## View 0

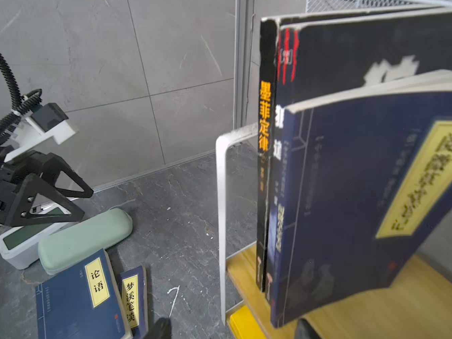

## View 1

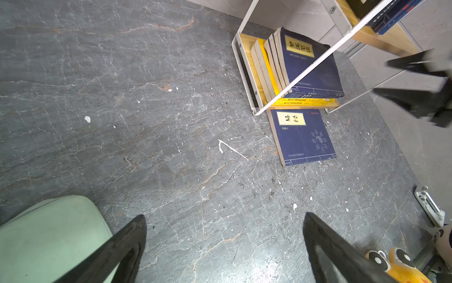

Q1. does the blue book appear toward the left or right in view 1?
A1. Right

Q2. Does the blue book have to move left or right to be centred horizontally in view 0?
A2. Right

